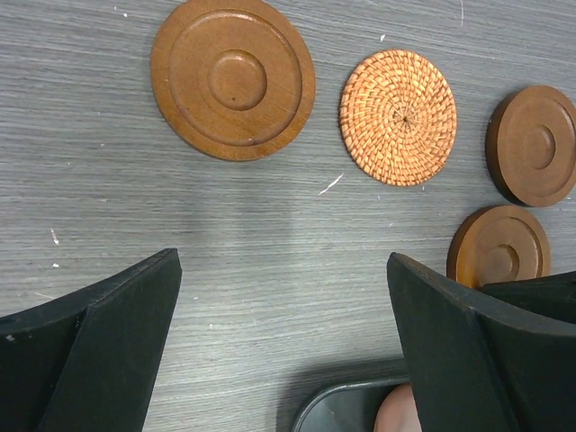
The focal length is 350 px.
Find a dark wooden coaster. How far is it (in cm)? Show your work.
Pixel: (531, 137)
Endpoints: (530, 87), (530, 205)
Size in pixels = 205 - 87 = 118 px
Actual size ≈ 10.4 cm
Distance = focal length × actual size / size in pixels = 350 × 10.4 / 118 = 30.8 cm
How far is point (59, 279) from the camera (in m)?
0.214
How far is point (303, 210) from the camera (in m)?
0.261
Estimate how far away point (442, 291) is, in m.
0.099
